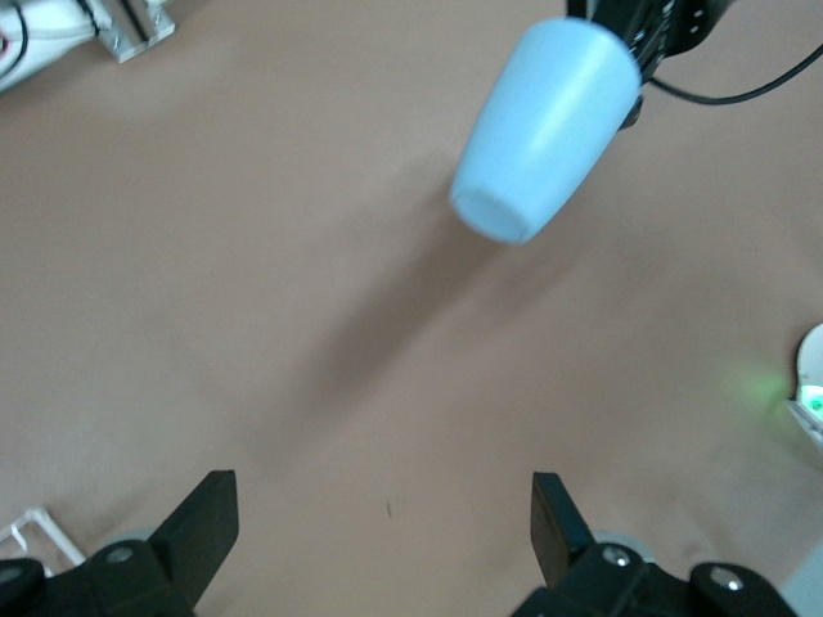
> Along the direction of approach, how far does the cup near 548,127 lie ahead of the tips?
0.19 m
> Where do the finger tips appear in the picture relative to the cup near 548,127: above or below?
below
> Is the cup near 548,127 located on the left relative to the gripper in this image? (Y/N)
N
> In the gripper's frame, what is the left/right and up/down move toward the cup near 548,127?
0.10 m to the right, 0.17 m up
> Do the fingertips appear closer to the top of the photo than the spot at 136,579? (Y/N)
Y
